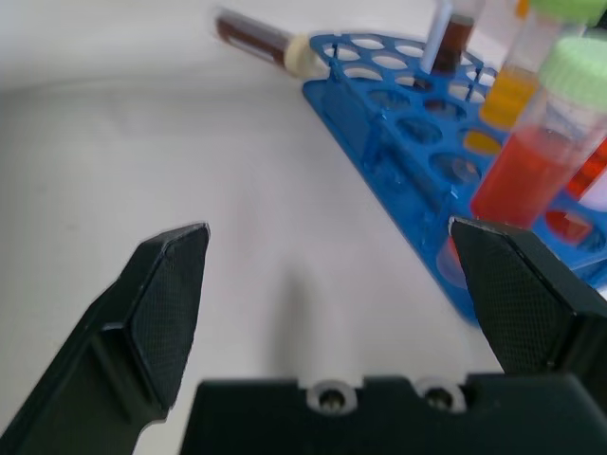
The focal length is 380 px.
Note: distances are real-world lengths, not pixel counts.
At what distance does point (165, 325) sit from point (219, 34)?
0.354 metres

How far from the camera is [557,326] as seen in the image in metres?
0.062

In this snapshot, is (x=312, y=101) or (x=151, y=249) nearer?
(x=151, y=249)

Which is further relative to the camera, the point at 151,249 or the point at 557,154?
the point at 557,154

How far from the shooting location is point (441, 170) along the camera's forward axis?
0.657ft

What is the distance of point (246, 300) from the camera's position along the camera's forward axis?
0.172 meters

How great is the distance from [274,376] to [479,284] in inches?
3.70

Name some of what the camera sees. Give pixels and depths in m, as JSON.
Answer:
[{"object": "dark tube", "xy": [261, 41], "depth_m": 0.327}]

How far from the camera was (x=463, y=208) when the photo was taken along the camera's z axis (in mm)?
173

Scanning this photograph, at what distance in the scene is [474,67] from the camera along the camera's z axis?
289 mm

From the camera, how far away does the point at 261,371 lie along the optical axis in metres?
0.151

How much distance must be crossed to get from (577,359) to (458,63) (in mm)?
259

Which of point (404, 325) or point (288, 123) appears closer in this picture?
point (404, 325)

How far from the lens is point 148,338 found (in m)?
0.065

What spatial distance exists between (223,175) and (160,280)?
0.542 feet

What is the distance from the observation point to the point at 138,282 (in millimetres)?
66

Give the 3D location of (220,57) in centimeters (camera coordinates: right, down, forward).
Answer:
(-7.2, -15.4, 33.9)

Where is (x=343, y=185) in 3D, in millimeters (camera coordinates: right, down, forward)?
(29, -26, 241)
